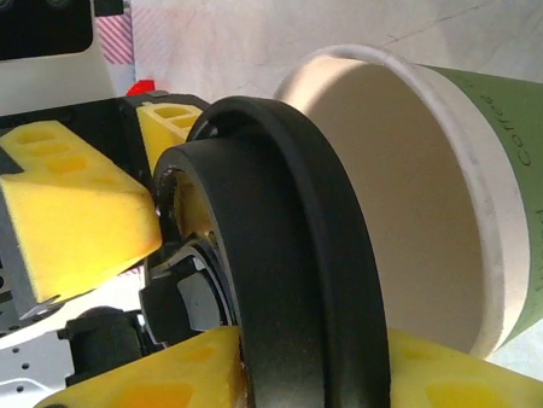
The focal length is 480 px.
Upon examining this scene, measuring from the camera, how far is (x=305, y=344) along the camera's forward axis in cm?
7.5

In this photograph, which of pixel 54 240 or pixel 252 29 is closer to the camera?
pixel 54 240

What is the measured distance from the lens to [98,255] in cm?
12.2

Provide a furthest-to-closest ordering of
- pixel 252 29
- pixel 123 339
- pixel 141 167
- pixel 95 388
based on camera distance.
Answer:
pixel 123 339, pixel 252 29, pixel 141 167, pixel 95 388

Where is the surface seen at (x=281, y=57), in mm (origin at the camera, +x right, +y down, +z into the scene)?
(8, -105, 335)

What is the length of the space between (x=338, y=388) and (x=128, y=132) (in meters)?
0.141

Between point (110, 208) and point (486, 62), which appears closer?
point (110, 208)

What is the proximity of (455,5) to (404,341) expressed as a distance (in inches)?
6.87

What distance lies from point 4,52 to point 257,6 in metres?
0.230

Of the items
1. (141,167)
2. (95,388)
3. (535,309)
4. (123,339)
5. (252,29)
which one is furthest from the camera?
(123,339)

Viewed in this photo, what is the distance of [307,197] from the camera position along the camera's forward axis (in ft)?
0.257

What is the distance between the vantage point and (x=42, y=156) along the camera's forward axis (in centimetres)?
13.4

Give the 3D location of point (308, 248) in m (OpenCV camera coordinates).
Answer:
(0.006, 0.007, 0.079)

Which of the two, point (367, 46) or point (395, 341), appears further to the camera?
point (367, 46)

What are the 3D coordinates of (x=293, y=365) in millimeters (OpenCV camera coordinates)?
(4, 25, 74)

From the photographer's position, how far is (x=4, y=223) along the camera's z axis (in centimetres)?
13.1

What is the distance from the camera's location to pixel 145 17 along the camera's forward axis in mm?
610

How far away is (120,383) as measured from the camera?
0.072 metres

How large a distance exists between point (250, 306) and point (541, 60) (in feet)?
0.526

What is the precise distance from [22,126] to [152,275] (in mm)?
66

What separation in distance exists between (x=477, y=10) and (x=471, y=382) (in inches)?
6.88

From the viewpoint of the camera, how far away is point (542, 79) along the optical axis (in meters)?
0.173

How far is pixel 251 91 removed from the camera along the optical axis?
38.2 cm
